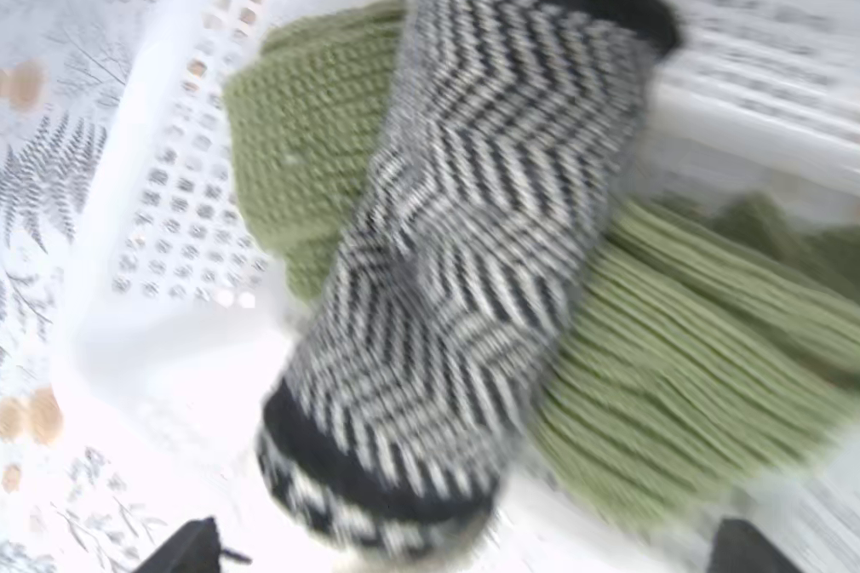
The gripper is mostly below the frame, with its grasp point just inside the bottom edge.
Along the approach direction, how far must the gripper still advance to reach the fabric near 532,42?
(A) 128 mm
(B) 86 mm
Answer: (A)
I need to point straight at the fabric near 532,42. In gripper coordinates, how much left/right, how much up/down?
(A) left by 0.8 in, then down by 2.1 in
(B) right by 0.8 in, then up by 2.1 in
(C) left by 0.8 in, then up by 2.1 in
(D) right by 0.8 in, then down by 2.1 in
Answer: (B)
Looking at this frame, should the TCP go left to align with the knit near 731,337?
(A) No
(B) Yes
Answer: (A)
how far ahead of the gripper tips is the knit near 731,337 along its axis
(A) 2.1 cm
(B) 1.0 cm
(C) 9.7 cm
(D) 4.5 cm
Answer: (C)
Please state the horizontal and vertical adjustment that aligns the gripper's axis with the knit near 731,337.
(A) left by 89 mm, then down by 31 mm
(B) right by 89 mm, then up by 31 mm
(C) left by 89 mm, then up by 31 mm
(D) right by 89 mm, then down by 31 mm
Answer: (D)
